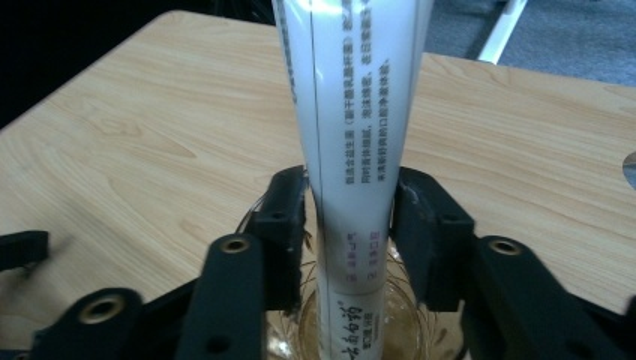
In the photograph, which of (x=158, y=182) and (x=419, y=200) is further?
(x=158, y=182)

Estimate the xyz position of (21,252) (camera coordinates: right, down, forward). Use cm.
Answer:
(-20.0, 5.0, 22.0)

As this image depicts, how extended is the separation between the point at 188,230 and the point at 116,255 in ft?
0.175

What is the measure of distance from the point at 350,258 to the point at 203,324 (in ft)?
0.165

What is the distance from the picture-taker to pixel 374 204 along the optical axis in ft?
0.283

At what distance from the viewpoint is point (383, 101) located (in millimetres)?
73

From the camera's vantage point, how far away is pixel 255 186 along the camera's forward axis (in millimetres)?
248

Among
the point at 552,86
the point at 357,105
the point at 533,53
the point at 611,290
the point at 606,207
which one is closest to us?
the point at 357,105

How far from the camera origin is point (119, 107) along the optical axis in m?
0.334

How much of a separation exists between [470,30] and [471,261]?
4.920ft

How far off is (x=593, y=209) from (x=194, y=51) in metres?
0.396

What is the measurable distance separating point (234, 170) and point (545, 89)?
10.21 inches

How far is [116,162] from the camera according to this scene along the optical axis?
28.6cm

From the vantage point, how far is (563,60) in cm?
112.7

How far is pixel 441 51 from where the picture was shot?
1.256 meters

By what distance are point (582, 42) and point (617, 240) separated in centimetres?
135.9

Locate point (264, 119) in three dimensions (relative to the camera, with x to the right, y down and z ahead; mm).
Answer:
(-47, -54, 291)

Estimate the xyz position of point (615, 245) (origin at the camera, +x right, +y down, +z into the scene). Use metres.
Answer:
(0.170, 0.037, 0.184)

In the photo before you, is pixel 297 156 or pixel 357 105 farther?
pixel 297 156

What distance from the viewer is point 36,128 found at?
0.335 meters

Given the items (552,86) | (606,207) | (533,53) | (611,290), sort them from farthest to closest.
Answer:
1. (533,53)
2. (552,86)
3. (606,207)
4. (611,290)

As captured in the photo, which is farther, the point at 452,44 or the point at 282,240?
the point at 452,44

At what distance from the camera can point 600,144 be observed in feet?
0.736
